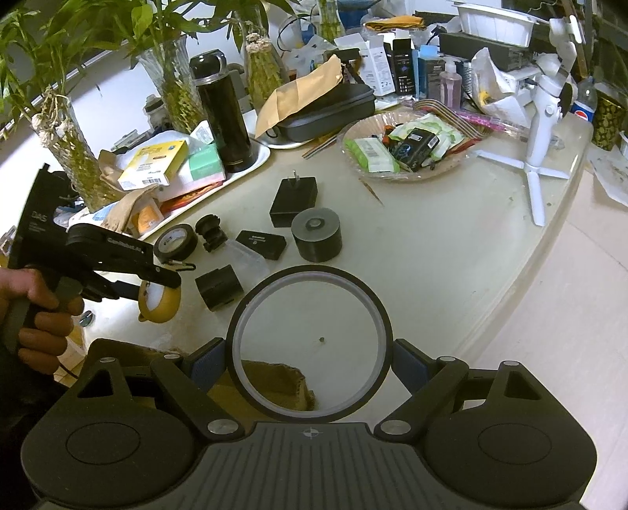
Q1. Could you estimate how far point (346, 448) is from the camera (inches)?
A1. 2.0

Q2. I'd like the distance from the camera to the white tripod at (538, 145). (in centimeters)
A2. 32.5

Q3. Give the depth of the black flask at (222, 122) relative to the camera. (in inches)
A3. 17.8

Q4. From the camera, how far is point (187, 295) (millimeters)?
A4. 367

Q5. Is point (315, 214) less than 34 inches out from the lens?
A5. Yes.

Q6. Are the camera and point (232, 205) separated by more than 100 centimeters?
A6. No.

